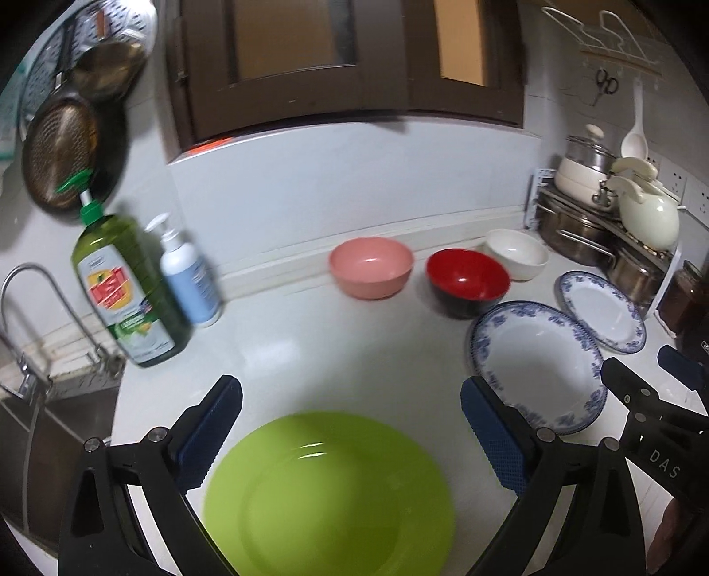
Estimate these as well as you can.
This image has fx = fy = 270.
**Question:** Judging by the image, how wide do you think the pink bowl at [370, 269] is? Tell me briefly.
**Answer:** 12.3 centimetres wide.

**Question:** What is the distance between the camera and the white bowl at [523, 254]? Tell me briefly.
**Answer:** 44.6 centimetres or so.

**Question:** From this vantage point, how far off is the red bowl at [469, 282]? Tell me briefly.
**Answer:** Roughly 38.1 centimetres.

